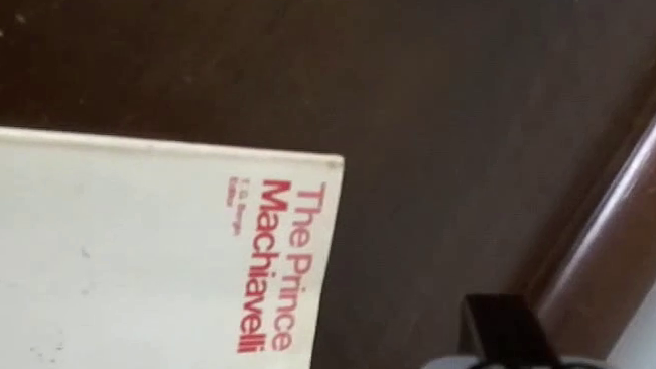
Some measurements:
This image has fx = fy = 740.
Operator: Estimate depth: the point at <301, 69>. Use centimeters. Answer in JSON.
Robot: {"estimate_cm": 22.8}
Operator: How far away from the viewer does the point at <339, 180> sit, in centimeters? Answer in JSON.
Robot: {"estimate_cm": 24.3}
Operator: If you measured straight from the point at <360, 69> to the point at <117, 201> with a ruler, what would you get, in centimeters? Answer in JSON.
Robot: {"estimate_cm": 8.5}
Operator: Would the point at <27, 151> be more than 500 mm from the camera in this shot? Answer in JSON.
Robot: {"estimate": false}
